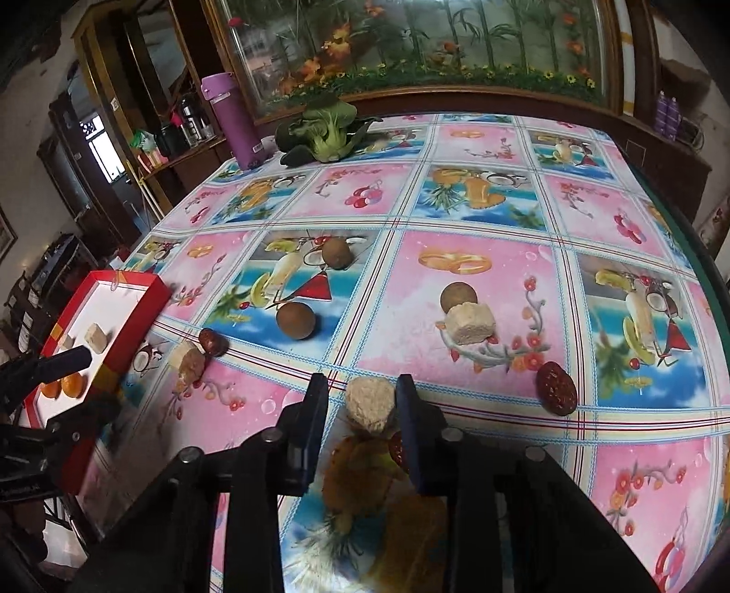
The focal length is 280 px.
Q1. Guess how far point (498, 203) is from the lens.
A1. 23.1 cm

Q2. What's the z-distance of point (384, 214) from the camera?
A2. 25.1 cm

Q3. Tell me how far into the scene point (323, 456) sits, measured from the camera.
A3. 12.9 cm

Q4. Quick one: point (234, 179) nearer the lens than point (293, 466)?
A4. Nope

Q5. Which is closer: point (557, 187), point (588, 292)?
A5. Point (588, 292)

